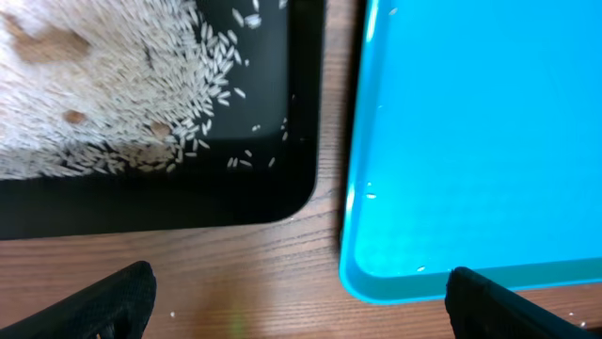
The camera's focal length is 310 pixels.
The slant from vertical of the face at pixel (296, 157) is 13°.
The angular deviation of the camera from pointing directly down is 33°.
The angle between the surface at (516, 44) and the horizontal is 1°.
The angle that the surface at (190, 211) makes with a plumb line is 0°.
